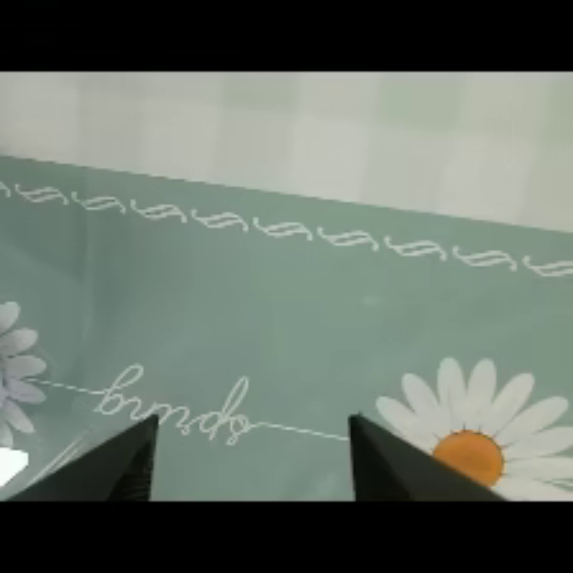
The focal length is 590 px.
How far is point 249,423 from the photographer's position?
36.4cm

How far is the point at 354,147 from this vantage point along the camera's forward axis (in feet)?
1.021

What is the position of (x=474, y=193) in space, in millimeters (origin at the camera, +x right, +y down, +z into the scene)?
(118, -65, 306)

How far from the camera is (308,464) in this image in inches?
14.36

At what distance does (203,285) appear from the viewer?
1.135 ft

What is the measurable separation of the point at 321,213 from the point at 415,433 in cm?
14.1

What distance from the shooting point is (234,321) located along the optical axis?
0.348 m

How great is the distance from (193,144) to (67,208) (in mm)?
85

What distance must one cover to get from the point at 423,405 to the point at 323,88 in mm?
186

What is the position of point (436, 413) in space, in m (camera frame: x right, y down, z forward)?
(0.109, 0.055, 0.342)

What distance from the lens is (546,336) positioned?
12.55 inches

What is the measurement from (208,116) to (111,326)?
0.138 m

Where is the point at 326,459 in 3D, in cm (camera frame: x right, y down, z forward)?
(4.8, 8.7, 36.2)

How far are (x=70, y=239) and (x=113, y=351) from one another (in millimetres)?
74

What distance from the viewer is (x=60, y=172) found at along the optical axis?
342mm

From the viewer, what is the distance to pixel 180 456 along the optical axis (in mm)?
378

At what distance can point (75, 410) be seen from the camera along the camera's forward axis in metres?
0.381
